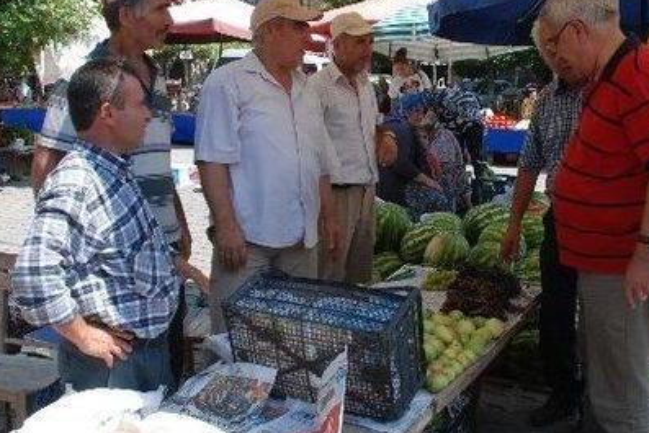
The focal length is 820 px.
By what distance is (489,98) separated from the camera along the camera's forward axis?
2391cm

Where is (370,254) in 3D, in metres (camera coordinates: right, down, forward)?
(0.29, 0.23, 5.16)

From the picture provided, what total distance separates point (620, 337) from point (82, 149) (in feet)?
6.78

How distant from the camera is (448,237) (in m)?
5.30

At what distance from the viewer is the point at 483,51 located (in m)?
18.1

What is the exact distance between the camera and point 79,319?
2574 mm

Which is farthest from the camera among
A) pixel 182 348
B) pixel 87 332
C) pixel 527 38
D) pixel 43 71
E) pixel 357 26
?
pixel 43 71

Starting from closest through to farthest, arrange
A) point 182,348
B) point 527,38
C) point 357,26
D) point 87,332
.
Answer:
point 87,332
point 182,348
point 357,26
point 527,38

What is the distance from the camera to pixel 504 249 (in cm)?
455

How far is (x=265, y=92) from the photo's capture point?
3752 millimetres

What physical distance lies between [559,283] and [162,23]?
91.6 inches

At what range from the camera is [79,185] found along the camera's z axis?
2.55 m

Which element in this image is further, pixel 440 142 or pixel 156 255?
pixel 440 142

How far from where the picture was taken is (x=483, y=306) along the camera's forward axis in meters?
3.88

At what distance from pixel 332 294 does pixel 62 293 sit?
0.93 metres

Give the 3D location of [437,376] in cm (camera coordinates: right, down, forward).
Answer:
(41, 58, 301)

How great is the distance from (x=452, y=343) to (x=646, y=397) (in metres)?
0.79

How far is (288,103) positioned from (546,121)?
140 cm

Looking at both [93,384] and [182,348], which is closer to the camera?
[93,384]

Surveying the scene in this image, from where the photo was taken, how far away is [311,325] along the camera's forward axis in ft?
8.96

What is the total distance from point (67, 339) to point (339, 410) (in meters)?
0.89

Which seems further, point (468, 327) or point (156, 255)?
point (468, 327)

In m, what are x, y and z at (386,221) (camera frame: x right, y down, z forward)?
(0.45, 0.03, 5.92)
